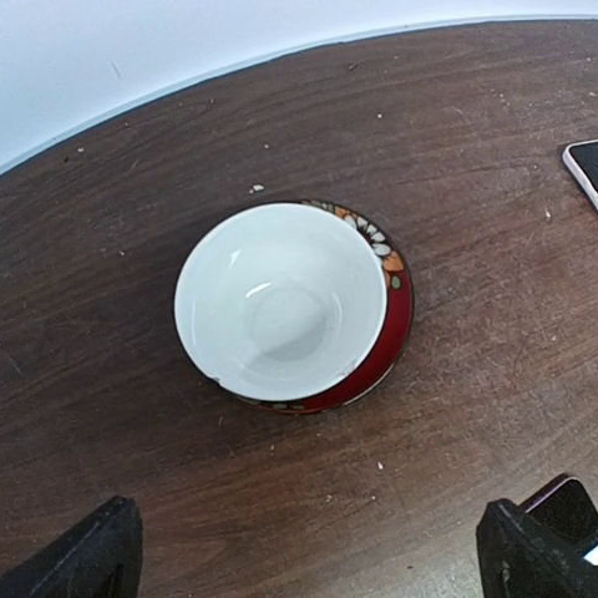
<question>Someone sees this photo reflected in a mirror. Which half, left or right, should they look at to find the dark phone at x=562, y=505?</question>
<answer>left</answer>
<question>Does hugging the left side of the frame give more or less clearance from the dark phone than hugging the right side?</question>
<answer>more</answer>
